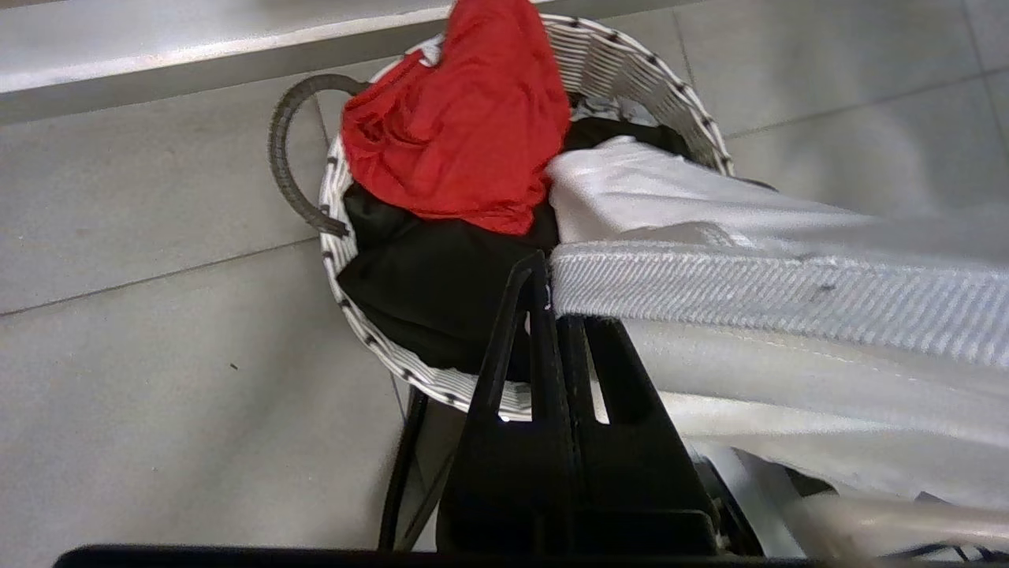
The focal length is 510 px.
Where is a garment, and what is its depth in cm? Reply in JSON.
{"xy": [422, 278], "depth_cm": 44.0}
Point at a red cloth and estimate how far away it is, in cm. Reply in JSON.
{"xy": [453, 131], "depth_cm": 42.0}
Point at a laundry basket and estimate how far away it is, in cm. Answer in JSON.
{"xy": [611, 68], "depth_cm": 51.1}
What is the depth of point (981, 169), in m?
0.942
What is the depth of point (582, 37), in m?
0.478
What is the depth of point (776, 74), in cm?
88.1
